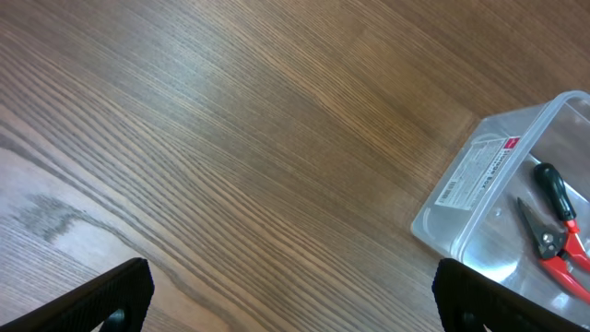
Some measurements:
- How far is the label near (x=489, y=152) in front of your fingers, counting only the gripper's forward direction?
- around 18.7 centimetres
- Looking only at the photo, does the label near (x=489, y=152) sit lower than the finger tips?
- no
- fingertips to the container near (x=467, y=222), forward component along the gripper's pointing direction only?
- around 12.6 centimetres
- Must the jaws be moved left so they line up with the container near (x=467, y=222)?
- no
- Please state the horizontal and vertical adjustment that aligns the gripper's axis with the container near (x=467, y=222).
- right: 14.1 centimetres and down: 7.4 centimetres
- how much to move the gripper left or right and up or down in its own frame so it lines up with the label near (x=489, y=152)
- right: 18.4 centimetres and down: 3.9 centimetres
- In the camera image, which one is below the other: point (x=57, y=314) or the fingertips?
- point (x=57, y=314)
